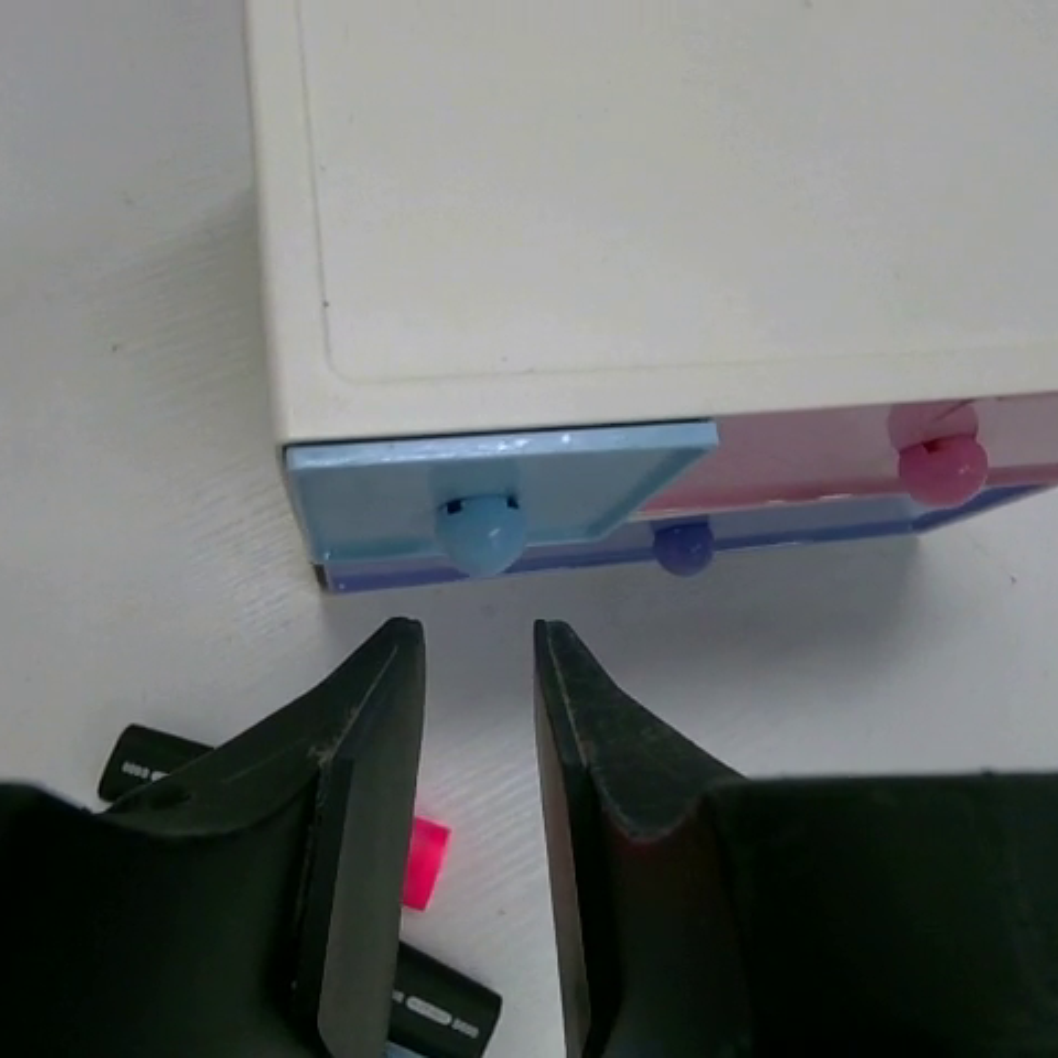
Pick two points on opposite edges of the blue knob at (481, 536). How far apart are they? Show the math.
Physical span ≈ 1.8 cm
Edge pixels: (437, 536), (525, 536)
Span in pixels = 525 - 437 = 88 px
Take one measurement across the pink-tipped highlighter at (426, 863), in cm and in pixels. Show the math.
Physical span ≈ 2.6 cm
Edge pixels: (420, 908), (432, 823)
Span in pixels = √((432 - 420)² + (908 - 823)²) = 86 px
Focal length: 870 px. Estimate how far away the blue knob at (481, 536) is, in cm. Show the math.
Depth = focal length · physical span / span in pixels = 870 · 1.8 / 88 = 17.8 cm
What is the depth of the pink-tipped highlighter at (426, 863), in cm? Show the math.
Depth = focal length · physical span / span in pixels = 870 · 2.6 / 86 = 26.3 cm
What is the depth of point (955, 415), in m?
0.173
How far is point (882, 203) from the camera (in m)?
0.169
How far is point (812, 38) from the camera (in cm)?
17.6
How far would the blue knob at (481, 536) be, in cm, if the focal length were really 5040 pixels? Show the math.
Depth = focal length · physical span / span in pixels = 5040 · 1.8 / 88 = 103.1 cm
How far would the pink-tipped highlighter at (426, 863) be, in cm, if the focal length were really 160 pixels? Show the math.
Depth = focal length · physical span / span in pixels = 160 · 2.6 / 86 = 4.8 cm
